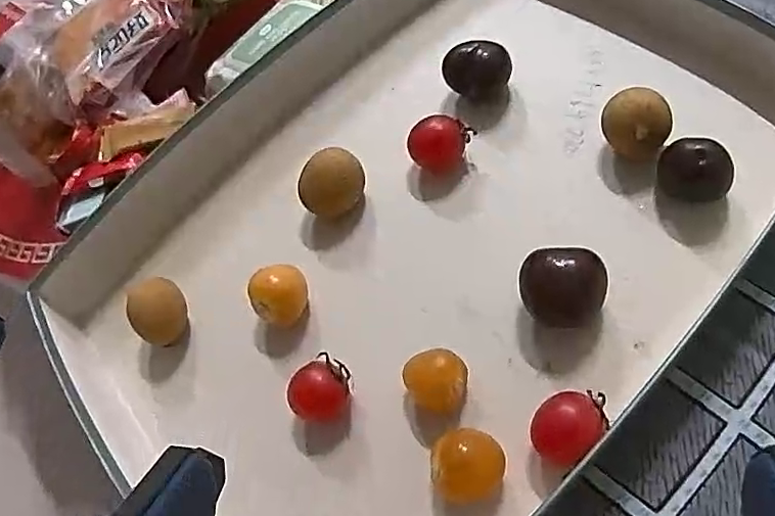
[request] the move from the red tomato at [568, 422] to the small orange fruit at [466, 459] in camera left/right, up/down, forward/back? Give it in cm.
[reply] Left: 3.0 centimetres; down: 1.1 centimetres; back: 0.0 centimetres.
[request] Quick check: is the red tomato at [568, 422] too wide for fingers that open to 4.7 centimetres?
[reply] Nope.
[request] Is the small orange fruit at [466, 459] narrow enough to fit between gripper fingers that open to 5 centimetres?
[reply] Yep.
